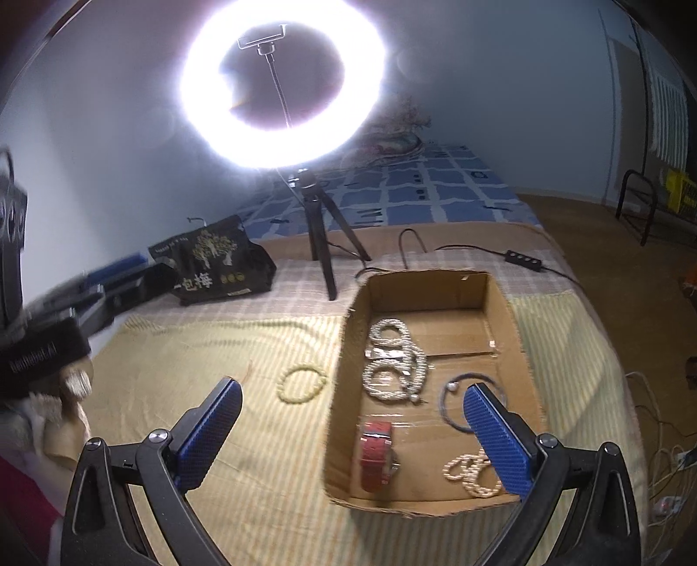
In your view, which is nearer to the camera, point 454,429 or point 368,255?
point 454,429

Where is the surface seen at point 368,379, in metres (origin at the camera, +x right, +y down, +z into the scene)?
(0.021, 0.085, 0.290)

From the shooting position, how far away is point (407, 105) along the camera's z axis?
81.3 centimetres

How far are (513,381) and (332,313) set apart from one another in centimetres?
26.2

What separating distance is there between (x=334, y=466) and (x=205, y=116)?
17.66 inches

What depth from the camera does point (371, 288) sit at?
1.129ft

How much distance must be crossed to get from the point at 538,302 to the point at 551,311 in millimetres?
25

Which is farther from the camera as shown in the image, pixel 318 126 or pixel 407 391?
pixel 318 126

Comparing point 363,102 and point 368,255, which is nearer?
point 363,102

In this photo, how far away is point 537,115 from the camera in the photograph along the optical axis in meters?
1.001

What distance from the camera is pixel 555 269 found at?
360 millimetres

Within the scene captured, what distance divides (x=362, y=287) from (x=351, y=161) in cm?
90.0

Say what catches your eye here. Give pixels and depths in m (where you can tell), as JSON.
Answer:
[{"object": "dark bangle", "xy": [453, 403]}, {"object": "white bead necklace", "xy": [394, 364]}, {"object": "red watch", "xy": [376, 455], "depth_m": 0.177}, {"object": "black tripod", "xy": [320, 231], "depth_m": 0.396}, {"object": "black printed bag", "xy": [214, 266], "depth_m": 0.440}, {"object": "cardboard box", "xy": [514, 331], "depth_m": 0.234}]

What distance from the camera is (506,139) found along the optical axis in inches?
46.31

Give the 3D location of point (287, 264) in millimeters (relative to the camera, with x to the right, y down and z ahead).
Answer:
(-125, -77, 523)

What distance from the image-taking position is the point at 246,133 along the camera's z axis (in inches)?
11.86

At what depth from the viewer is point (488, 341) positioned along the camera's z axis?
0.293 metres

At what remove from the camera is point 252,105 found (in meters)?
0.274
